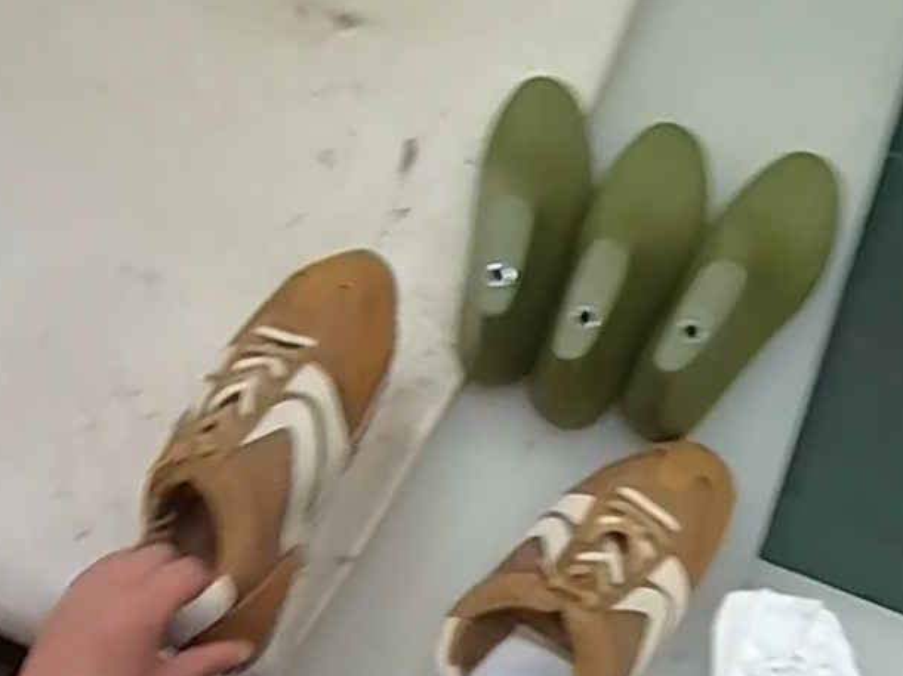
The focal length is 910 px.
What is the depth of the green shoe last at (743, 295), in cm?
61.6
